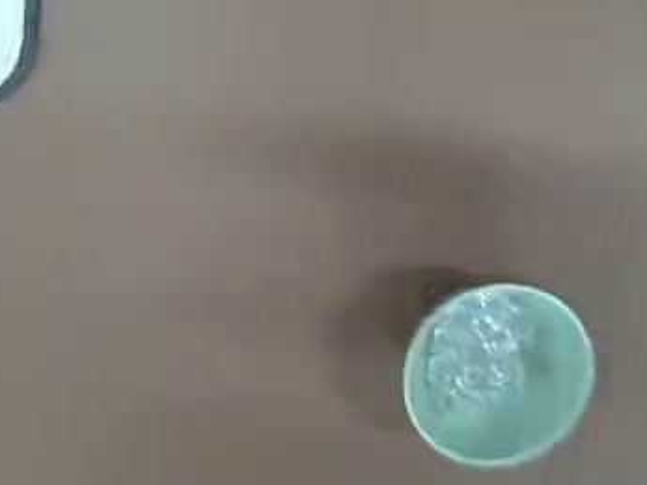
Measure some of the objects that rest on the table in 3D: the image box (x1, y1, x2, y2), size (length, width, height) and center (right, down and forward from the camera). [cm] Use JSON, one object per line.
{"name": "light green cup", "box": [403, 284, 597, 468], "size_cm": [12.3, 12.3, 3.3], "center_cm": [11.5, 8.6, 47.5]}

